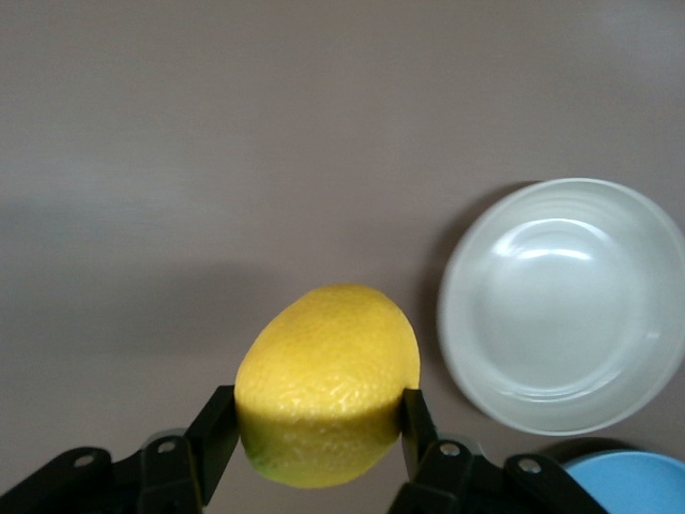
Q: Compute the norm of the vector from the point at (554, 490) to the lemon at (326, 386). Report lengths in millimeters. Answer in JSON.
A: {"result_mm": 63}
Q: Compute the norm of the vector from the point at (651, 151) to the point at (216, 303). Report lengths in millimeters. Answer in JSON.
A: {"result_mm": 357}
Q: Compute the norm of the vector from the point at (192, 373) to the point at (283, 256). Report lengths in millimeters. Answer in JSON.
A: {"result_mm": 116}
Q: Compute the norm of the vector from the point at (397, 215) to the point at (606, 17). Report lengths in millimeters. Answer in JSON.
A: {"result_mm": 214}
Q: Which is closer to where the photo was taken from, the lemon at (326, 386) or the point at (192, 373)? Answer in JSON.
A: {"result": "lemon at (326, 386)"}
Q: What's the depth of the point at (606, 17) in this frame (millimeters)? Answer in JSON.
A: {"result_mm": 308}
